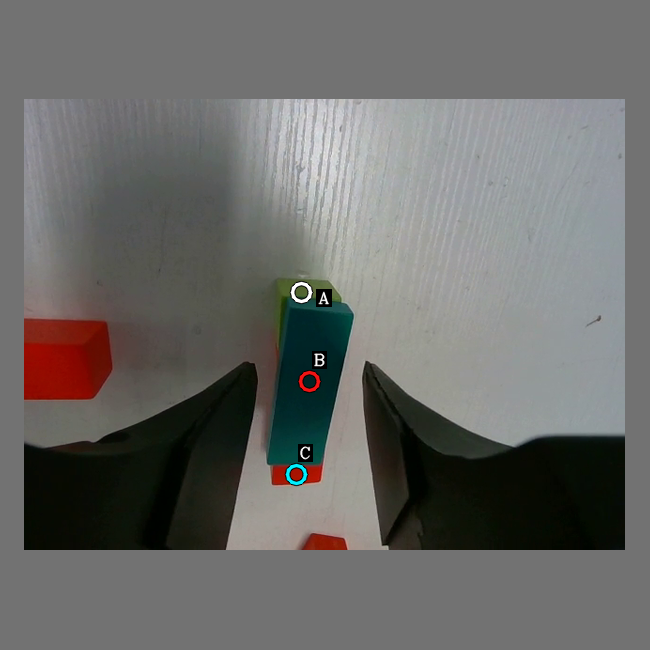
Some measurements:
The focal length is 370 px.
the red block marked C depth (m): 0.182
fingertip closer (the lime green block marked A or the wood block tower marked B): wood block tower
